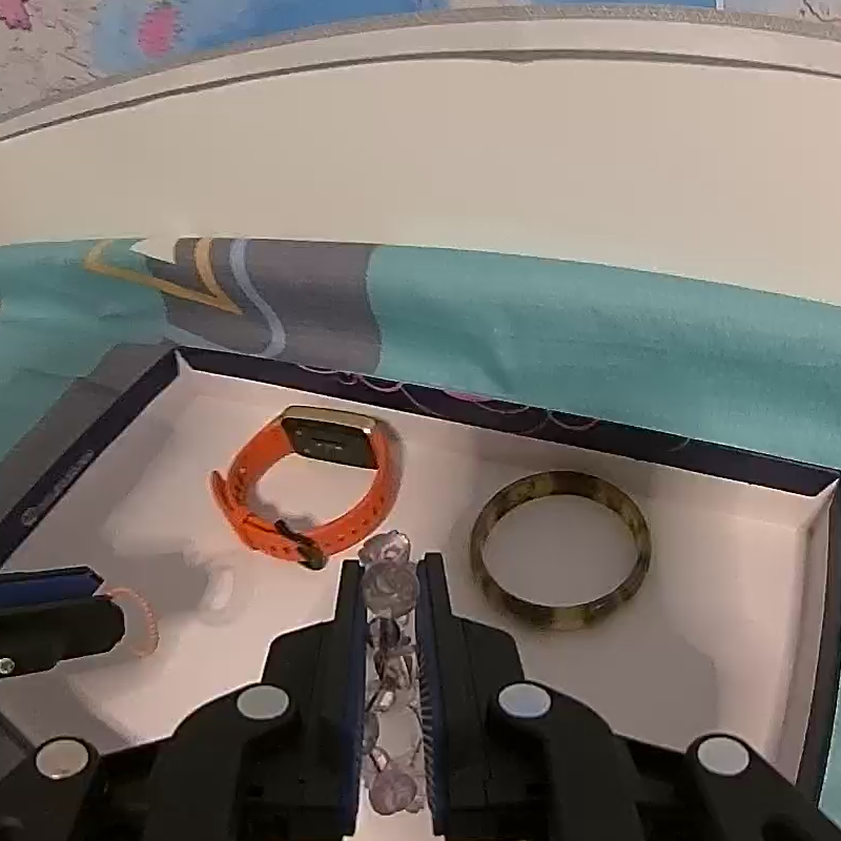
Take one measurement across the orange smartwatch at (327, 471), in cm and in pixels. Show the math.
True size ≈ 6.9 cm
Edge pixels: (244, 543), (383, 424)
Size in the image = √((383 - 244)² + (543 - 424)²) = 183 px
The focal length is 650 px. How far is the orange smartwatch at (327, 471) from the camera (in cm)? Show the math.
Distance = focal length · true size / size in the image = 650 · 6.9 / 183 = 24.5 cm
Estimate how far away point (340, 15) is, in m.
0.247
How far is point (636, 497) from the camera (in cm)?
21.9
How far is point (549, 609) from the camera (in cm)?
18.8
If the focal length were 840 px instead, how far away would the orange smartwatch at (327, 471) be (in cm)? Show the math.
Distance = focal length · true size / size in the image = 840 · 6.9 / 183 = 31.7 cm
